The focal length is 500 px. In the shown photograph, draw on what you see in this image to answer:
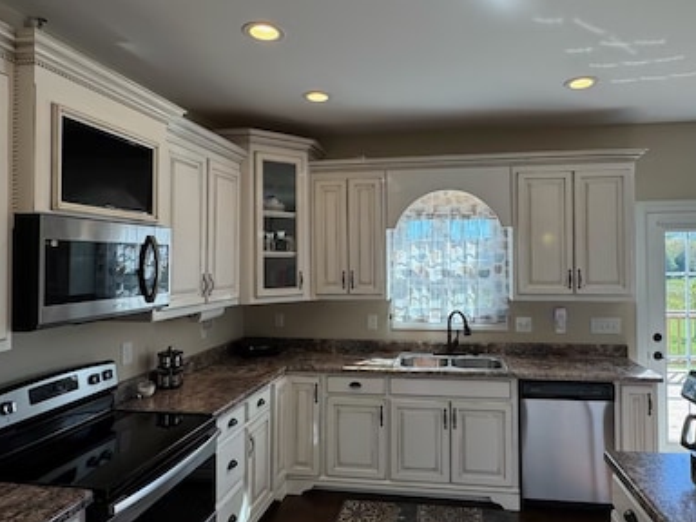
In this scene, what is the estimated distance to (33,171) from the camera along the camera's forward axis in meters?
1.66

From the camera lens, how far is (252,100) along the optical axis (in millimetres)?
3132

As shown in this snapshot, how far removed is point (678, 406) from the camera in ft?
11.2

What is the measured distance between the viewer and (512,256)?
11.2 feet

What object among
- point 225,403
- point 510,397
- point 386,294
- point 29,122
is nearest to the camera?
point 29,122

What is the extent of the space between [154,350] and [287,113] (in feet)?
5.64

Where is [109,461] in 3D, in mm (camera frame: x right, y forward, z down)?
(-830, 1844, 704)

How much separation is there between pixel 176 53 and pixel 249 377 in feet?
5.95

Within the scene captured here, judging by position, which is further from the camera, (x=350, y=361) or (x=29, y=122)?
(x=350, y=361)

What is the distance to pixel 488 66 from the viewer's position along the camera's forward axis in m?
2.47

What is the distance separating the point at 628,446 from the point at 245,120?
3293 mm

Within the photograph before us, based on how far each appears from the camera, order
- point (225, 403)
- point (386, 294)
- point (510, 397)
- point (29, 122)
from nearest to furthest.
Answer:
point (29, 122) → point (225, 403) → point (510, 397) → point (386, 294)

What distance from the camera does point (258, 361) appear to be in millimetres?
3586

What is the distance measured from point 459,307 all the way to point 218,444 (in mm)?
2046

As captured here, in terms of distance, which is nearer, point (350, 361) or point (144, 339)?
point (144, 339)

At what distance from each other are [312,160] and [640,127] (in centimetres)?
245

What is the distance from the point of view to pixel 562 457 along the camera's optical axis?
3.00 meters

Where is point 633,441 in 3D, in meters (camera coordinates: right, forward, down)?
(1.72, 2.89, 1.08)

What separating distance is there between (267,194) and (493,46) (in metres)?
1.83

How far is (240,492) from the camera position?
2.68 m

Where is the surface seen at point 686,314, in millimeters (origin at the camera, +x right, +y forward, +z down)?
(2442, 3406, 384)

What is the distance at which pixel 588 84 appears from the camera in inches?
106

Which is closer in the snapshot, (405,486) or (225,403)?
(225,403)
